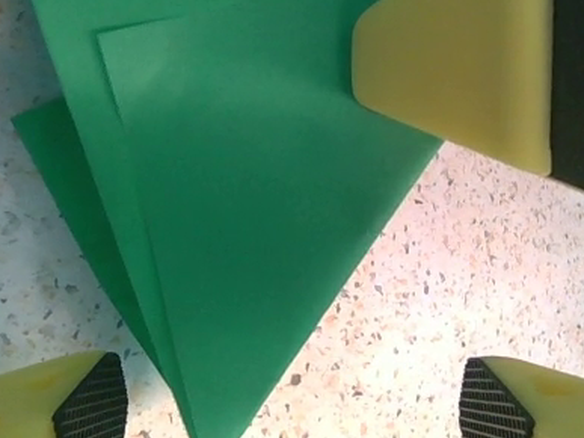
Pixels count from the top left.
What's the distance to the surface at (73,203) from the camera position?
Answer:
Roughly 12.8 cm.
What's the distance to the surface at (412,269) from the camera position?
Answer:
Roughly 20.5 cm.
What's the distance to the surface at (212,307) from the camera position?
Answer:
Roughly 11.1 cm.
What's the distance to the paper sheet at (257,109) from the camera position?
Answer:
Roughly 10.7 cm.
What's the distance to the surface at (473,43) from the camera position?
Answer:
Roughly 7.6 cm.
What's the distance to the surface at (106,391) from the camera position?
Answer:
Roughly 8.7 cm.
